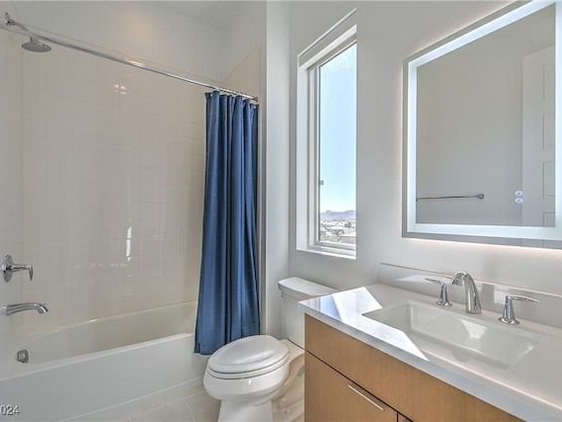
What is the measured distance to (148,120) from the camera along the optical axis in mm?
2236

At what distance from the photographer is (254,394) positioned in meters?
1.24

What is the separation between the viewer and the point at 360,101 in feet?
4.67

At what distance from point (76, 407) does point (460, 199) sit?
2100 mm

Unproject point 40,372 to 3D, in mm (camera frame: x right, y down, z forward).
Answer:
(-1199, 801, 1356)

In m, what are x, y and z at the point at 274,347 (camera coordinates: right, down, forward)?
(-0.04, 0.72, 1.45)

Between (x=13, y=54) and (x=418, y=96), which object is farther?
(x=13, y=54)

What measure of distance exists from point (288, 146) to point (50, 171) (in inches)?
65.4

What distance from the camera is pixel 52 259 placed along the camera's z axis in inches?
74.2

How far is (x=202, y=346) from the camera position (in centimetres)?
175

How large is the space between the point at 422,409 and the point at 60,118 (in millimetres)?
2531

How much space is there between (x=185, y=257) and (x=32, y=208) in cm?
109

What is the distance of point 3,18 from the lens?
4.78 feet

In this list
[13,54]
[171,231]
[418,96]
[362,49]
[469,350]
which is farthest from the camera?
[171,231]

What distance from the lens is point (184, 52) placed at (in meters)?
2.40

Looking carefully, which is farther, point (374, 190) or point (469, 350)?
point (374, 190)

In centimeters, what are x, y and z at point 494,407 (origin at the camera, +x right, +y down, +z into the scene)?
(40, 37, 52)

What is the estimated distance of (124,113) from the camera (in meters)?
2.15

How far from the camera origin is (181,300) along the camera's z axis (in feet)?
7.75

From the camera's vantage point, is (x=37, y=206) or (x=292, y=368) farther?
(x=37, y=206)

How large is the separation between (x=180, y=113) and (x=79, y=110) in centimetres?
72

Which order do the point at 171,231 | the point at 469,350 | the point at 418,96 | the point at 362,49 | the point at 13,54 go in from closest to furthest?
the point at 469,350 → the point at 418,96 → the point at 362,49 → the point at 13,54 → the point at 171,231

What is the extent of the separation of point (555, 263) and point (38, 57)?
290cm
